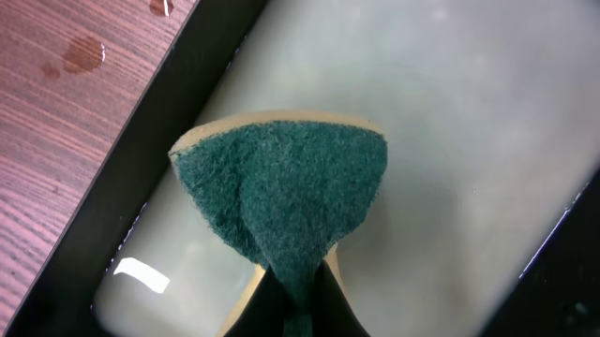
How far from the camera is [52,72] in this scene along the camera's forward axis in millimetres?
138

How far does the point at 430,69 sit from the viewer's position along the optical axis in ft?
0.46

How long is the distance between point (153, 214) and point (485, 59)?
0.17m

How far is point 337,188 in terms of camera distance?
81 millimetres

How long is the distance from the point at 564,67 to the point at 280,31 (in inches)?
5.20

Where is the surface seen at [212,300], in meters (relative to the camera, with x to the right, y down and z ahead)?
(-0.043, 0.064, 0.146)

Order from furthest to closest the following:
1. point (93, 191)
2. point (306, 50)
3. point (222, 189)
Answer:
point (306, 50) > point (93, 191) > point (222, 189)

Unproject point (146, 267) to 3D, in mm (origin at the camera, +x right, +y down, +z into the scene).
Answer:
(-73, 47, 144)

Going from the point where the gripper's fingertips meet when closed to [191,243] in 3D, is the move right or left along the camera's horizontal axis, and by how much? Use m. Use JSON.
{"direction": "left", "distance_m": 0.050}

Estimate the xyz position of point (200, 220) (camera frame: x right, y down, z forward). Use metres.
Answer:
(-0.047, 0.024, 0.142)

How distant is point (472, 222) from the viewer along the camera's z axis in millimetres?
145

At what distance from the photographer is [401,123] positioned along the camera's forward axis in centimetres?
14.1

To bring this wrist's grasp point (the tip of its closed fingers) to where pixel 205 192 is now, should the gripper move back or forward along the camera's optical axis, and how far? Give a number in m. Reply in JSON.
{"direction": "back", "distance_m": 0.017}

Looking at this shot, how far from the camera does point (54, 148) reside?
14.0 centimetres

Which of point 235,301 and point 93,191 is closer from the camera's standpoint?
point 93,191

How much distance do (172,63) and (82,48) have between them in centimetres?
7.0

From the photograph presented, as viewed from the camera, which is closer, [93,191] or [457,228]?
[93,191]

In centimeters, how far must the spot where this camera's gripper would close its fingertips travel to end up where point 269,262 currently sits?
1.9

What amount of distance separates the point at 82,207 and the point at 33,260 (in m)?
0.08

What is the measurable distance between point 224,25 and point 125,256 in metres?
0.11

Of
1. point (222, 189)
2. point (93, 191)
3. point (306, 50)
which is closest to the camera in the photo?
point (222, 189)

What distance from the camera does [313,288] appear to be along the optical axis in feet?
0.26

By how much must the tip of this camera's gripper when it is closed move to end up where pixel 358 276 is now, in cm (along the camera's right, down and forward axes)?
(2.9, 1.8, 5.2)

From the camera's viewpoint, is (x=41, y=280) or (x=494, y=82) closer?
(x=41, y=280)

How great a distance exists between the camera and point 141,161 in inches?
4.61

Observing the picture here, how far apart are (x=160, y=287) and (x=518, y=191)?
0.581 feet

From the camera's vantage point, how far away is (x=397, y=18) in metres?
0.14
